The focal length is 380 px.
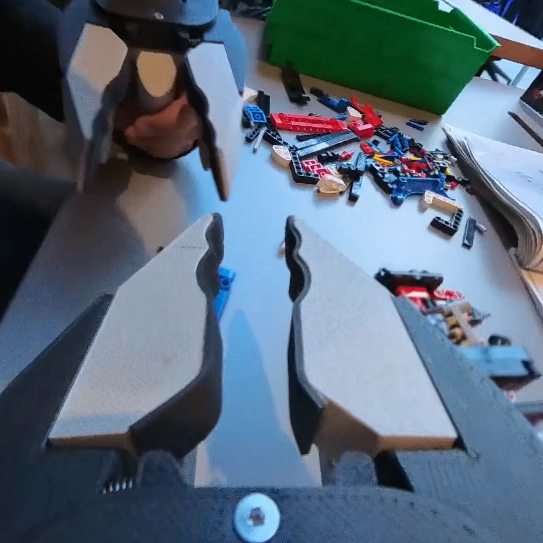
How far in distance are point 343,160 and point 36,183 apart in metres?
0.300

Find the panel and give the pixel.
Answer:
(224, 287)

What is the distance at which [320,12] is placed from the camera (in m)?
0.463

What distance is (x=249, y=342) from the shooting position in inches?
8.81

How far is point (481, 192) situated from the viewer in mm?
418

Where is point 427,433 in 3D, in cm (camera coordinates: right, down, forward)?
(2.6, 2.7, 6.7)

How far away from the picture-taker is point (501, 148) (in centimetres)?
50.7

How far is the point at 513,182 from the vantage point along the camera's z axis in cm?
41.1

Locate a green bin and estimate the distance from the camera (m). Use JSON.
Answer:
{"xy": [365, 44], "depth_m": 0.490}

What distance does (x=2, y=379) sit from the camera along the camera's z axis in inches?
6.86

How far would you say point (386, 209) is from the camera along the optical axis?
356mm

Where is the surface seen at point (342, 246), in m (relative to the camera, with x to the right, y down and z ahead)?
(0.055, -0.020, 0.303)

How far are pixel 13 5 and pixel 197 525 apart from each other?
14.30 inches

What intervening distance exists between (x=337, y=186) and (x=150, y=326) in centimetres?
28.6

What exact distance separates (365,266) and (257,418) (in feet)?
0.490

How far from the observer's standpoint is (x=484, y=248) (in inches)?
13.91
